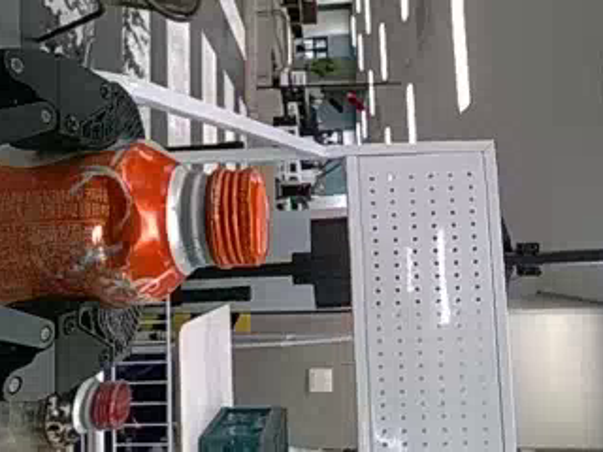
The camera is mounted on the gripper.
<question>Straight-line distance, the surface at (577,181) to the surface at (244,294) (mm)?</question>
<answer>1983 millimeters.</answer>
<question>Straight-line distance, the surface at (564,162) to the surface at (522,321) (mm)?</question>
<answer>1059 millimeters.</answer>
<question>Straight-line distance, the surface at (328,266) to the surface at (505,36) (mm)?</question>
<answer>2785 millimeters.</answer>
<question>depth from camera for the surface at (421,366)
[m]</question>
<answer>0.521 meters.</answer>
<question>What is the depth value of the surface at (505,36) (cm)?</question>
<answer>314.3 centimeters.</answer>
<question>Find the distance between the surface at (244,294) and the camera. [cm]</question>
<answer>167.5 centimeters.</answer>
